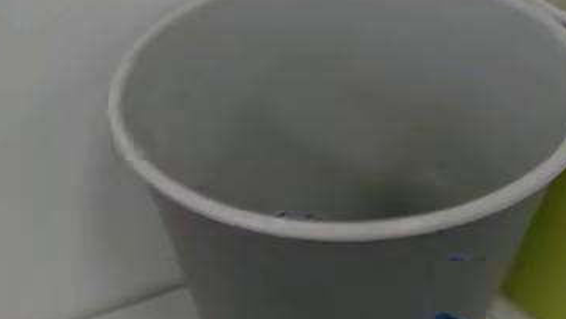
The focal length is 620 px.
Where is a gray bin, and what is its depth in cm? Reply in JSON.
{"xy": [417, 140], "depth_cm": 38.4}
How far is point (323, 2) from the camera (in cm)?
35.8
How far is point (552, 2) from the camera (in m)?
0.395
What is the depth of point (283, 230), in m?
0.210
